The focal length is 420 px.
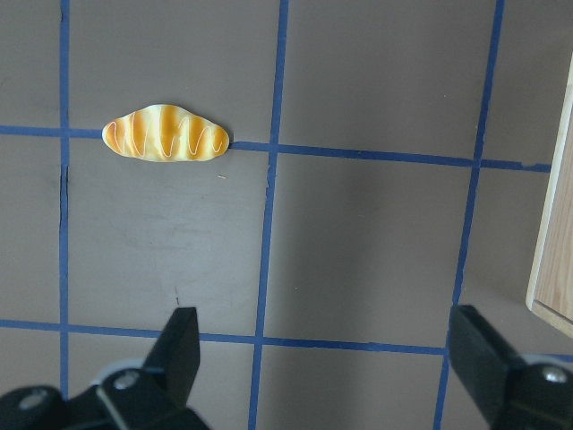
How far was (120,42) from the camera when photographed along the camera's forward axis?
0.419 metres

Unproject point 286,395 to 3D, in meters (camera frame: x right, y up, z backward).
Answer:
(-0.009, -0.210, -0.483)

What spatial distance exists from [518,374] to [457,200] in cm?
37.1

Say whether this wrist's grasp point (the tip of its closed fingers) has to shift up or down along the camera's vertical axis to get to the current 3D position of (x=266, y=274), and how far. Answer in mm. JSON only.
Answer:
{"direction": "down", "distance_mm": 28}

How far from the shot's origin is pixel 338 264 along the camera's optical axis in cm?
46.0

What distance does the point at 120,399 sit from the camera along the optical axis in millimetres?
92

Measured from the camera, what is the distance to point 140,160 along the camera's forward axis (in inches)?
17.23

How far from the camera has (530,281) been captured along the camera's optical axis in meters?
0.465

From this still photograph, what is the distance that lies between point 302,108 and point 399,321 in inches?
10.13

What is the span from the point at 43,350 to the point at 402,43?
51.2cm

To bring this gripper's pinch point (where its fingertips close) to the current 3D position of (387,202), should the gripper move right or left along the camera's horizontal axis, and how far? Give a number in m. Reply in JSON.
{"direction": "right", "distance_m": 0.089}

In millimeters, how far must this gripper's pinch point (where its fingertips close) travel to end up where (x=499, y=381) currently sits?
66

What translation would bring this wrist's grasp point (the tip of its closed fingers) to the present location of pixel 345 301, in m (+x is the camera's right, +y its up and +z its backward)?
(0.046, -0.059, -0.307)

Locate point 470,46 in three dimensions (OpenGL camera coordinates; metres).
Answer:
(0.180, 0.171, -0.426)

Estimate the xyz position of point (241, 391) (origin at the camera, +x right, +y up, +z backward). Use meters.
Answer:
(-0.060, -0.205, -0.481)

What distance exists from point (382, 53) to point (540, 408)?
39.8 cm

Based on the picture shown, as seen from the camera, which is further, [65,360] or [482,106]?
[65,360]

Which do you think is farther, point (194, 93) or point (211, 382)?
point (211, 382)

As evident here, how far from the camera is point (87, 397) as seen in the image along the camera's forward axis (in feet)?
0.331

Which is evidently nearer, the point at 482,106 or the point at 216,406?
the point at 482,106

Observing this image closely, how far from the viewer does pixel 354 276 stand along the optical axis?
0.462 metres

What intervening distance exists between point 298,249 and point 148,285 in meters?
0.169

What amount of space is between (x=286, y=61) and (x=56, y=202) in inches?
11.14

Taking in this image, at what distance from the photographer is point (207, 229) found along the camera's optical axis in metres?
0.450

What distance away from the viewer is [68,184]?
441 millimetres
